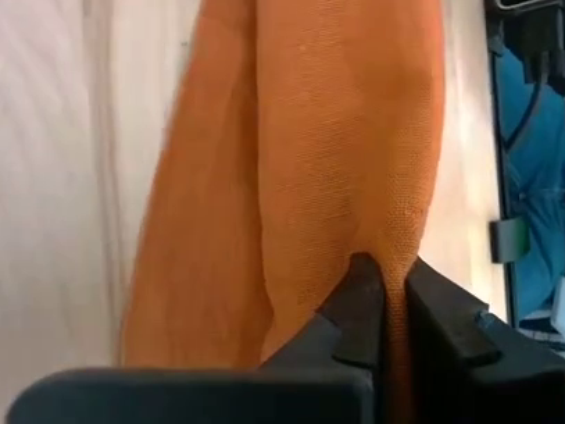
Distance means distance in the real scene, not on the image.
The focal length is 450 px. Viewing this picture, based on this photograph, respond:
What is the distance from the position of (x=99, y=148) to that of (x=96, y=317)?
39mm

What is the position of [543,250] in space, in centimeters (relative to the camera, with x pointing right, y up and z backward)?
(49.7, -7.5, -79.7)

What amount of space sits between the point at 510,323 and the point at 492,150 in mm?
110

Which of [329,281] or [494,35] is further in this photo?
[494,35]

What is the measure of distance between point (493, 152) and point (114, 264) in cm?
22.8

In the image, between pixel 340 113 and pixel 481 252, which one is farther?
pixel 481 252

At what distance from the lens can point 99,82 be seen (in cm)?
11.1

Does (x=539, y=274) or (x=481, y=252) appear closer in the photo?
(x=481, y=252)

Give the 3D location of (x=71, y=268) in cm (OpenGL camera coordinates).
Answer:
(-4.5, -1.2, -10.5)

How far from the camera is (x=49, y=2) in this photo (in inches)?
4.12

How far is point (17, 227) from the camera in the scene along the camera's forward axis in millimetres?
99

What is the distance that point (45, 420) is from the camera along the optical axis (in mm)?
40

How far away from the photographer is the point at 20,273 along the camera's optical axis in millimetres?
99

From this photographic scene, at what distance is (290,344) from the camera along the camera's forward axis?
0.213 ft

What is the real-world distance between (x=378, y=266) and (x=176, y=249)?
5.2cm

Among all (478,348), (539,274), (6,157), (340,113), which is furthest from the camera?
(539,274)

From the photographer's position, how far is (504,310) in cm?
26.0

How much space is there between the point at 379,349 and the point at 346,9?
95 millimetres

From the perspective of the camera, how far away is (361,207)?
11.0 cm

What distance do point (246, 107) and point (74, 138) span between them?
45 mm

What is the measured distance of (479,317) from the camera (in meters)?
0.069

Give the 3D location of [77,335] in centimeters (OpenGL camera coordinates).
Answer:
(-4.4, -2.7, -10.5)

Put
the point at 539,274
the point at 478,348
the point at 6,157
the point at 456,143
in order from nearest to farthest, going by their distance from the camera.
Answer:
the point at 478,348 < the point at 6,157 < the point at 456,143 < the point at 539,274
